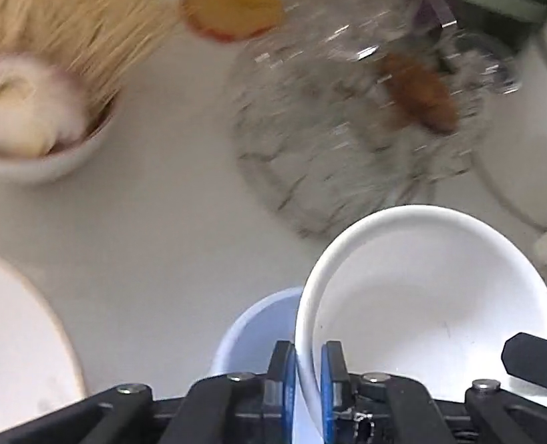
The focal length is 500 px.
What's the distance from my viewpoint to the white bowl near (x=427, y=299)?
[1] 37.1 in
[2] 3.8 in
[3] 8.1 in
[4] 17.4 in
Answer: 3
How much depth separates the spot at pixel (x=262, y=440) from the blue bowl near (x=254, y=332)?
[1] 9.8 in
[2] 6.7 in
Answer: 2
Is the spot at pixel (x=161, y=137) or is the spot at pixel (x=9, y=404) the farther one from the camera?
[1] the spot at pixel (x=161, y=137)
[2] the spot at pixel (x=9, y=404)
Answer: 1
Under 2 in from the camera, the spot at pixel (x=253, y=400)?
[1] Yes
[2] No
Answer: 2
